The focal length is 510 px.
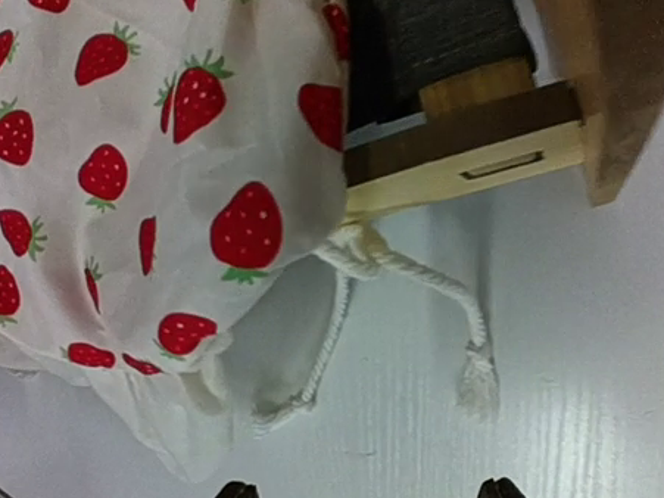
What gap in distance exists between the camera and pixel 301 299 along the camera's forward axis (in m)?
0.24

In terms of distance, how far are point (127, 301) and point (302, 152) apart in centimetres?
6.9

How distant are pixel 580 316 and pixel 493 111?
0.373ft

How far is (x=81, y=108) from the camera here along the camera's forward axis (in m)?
0.14

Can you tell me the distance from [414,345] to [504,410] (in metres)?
0.05

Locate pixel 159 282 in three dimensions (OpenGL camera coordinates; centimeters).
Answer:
(-4.0, -0.8, -11.2)

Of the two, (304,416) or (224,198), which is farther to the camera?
(304,416)

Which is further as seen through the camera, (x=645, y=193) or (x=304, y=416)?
(x=304, y=416)

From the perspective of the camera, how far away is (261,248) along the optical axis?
9.8cm

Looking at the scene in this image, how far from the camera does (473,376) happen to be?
0.20 m

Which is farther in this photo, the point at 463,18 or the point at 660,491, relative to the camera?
the point at 660,491

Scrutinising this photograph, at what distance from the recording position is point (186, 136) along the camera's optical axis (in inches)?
4.18

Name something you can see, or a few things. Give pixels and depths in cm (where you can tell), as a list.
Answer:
- white knotted cord [438,279]
- pet bed [486,151]: 10.7 cm

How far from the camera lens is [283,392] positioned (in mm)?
247

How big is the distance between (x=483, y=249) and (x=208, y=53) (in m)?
0.14

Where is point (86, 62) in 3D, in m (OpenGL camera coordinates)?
(-0.075, 0.055, -0.134)

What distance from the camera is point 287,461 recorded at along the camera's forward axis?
0.25m

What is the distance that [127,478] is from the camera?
316mm
